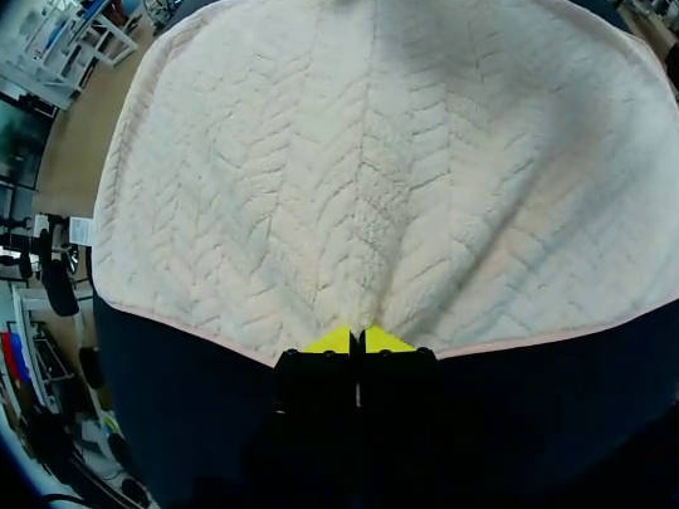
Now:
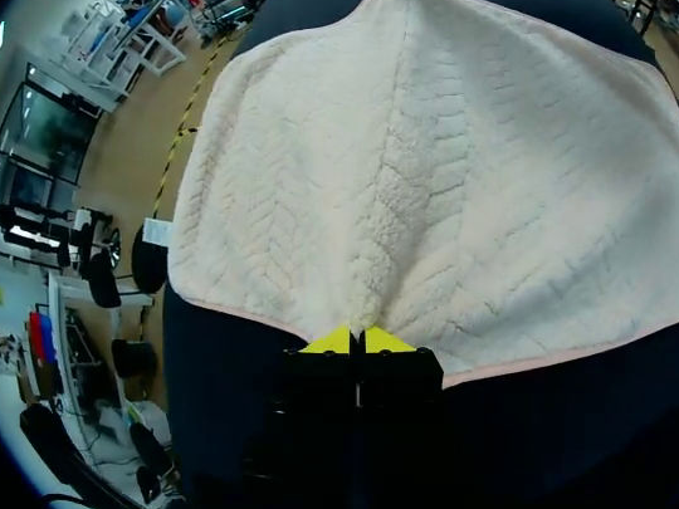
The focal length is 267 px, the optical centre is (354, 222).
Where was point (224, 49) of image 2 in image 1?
hidden
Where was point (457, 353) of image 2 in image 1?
hidden
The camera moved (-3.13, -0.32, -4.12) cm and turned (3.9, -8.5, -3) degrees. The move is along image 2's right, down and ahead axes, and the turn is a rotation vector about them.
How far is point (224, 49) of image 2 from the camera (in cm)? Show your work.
Match in image 1: hidden, so can't triangulate
Depth by eye ~ 164.4 cm
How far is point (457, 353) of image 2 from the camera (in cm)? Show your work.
Match in image 1: hidden, so can't triangulate
Depth by eye ~ 12.7 cm
